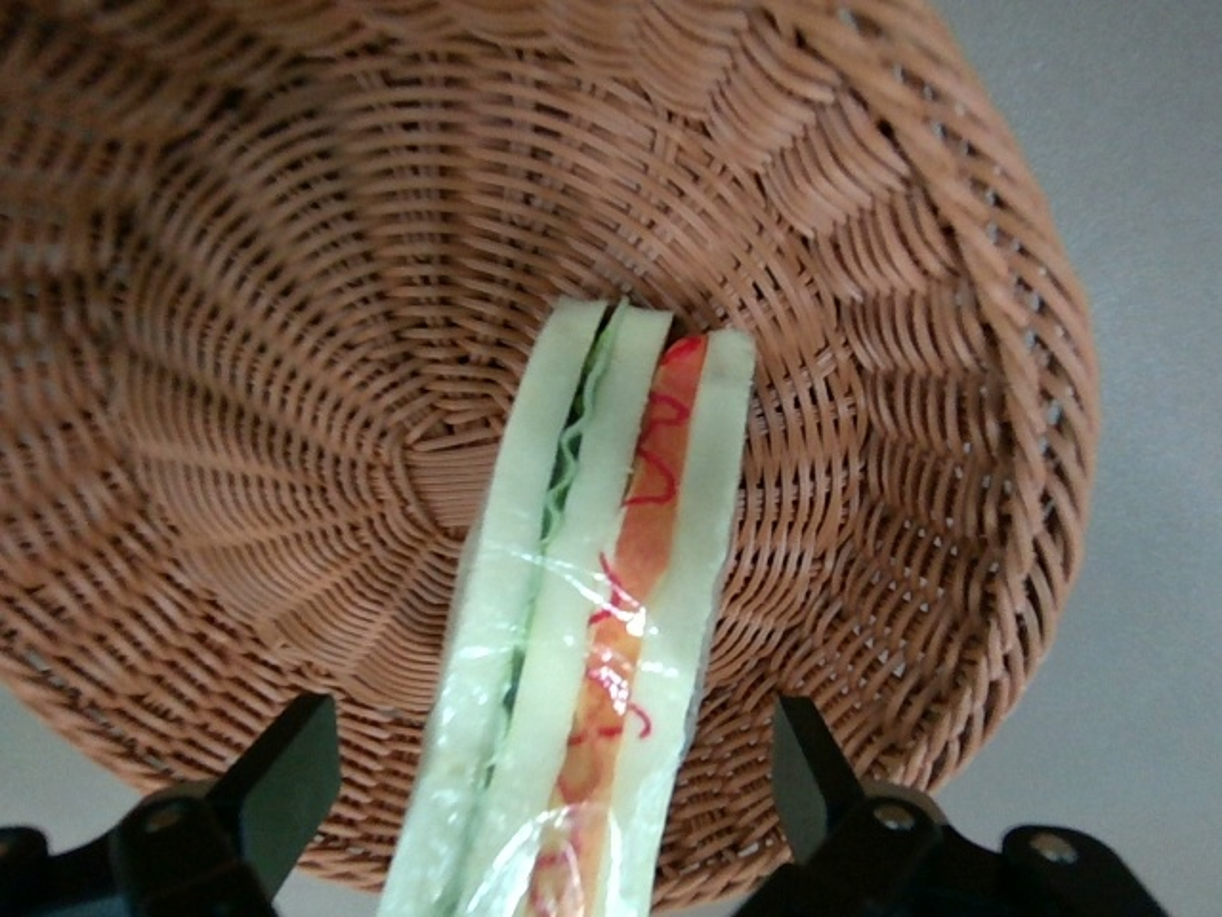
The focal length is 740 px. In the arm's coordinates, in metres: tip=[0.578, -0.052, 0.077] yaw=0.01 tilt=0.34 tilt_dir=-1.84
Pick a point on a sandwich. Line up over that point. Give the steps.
Sandwich: pixel (594, 631)
Spot straight below the gripper: (561, 705)
Offset right in the image ≈ 0.008 m
Offset up in the image ≈ 0.025 m
Image right, in the arm's axes = (cos(yaw), sin(yaw)) = (cos(0.01), sin(0.01)) = (1.000, 0.010)
Image up, in the arm's axes = (-sin(yaw), cos(yaw)) = (-0.010, 1.000)
Move = offset right × image right + offset up × image up = 0.008 × (1.000, 0.010) + 0.025 × (-0.010, 1.000) = (0.008, 0.025) m
Goal = tip + move = (0.578, -0.052) + (0.008, 0.025) = (0.586, -0.027) m
Distance to move = √(0.008² + 0.025²) = 0.026 m
Lined up already (within 0.02 m)? 0.026 ≥ 0.02, so no
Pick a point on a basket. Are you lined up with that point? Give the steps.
Basket: pixel (268, 363)
Spot straight below the gripper: (561, 705)
Offset right in the image ≈ -0.088 m
Offset up in the image ≈ 0.054 m
Image right, in the arm's axes = (cos(yaw), sin(yaw)) = (cos(0.01), sin(0.01)) = (1.000, 0.010)
Image up, in the arm's axes = (-sin(yaw), cos(yaw)) = (-0.010, 1.000)
Move = offset right × image right + offset up × image up = -0.088 × (1.000, 0.010) + 0.054 × (-0.010, 1.000) = (-0.089, 0.053) m
Goal = tip + move = (0.578, -0.052) + (-0.089, 0.053) = (0.489, 0.001) m
Distance to move = √((-0.089)² + 0.053²) = 0.104 m
Lined up (within 0.02 m)? 0.104 ≥ 0.02, so no
